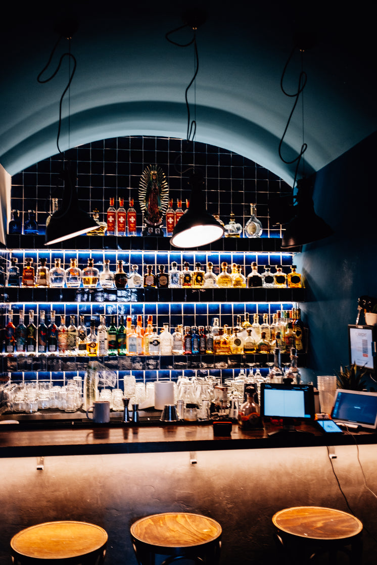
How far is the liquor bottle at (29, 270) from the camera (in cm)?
473.0
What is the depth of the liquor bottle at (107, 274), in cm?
475.4
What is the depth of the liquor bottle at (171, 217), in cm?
498.4
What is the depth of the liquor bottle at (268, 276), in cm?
508.6
